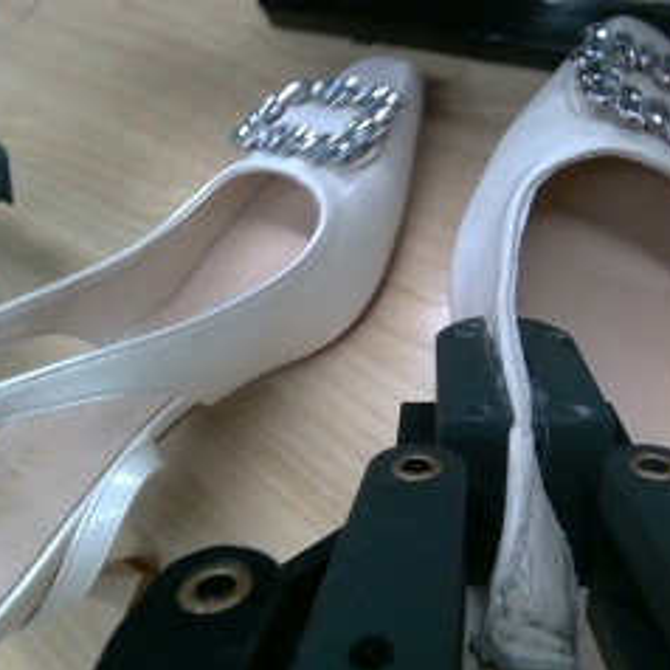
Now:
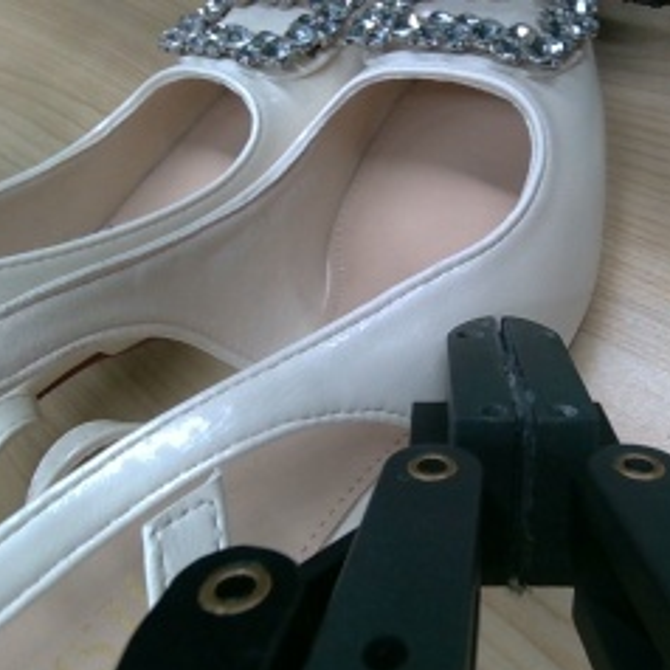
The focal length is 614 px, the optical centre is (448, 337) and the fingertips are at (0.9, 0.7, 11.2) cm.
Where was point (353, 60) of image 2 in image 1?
[397, 152]
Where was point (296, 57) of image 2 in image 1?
[354, 155]
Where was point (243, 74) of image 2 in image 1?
[309, 170]
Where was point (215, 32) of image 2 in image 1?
[281, 132]
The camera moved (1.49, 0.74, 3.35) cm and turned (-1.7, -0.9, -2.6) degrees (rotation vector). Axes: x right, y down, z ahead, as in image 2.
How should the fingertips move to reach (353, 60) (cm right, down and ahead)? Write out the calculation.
Same point in image 1: (397, 152)
Lens distortion: small
With the camera's turn undone = (397, 152) rotated by (1.7, 0.9, 2.6) degrees = (415, 130)
Parallax in y = 130 - 60 = 70 px
Pixels from centre = 130 - 337 = -207 px
Depth = (focal length * move down - pixels from centre * move ahead) / parallax = (614 * 0.74 - (-207) * 3.35) / 70 = (454.36 - (-693.45)) / 70 = 1147.81 / 70 = 16.4 cm
Right of the camera = (x - centre x) * depth / focal length = (353 - 448) * 16.4 / 614 = -2.5 cm
Down from the camera = (y - centre y) * depth / focal length = (60 - 337) * 16.4 / 614 = -7.4 cm
Offset = (right, down, depth) - fingertips = (-2.5, -7.4, 16.4) - (0.9, 0.7, 11.2) = (-3.4, -8.1, 5.2) cm
Would closing now pinch that exact spot? no
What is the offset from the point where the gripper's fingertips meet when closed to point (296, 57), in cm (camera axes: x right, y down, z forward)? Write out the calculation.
Same point in image 1: (354, 155)
Lens distortion: small
With the camera's turn undone = (354, 155) rotated by (1.7, 0.9, 2.6) degrees = (372, 132)
Parallax in x = 372 - 296 = 76 px
Pixels from centre = 372 - 448 = -76 px
Depth = (focal length * move right - pixels from centre * move ahead) / parallax = (614 * 1.49 - (-76) * 3.35) / 76 = (914.86 - (-254.6)) / 76 = 1169.46 / 76 = 15.4 cm
Right of the camera = (x - centre x) * depth / focal length = (296 - 448) * 15.4 / 614 = -3.8 cm
Down from the camera = (y - centre y) * depth / focal length = (57 - 337) * 15.4 / 614 = -7.0 cm
Offset = (right, down, depth) - fingertips = (-3.8, -7.0, 15.4) - (0.9, 0.7, 11.2) = (-4.7, -7.7, 4.2) cm
Would closing now pinch that exact spot? no
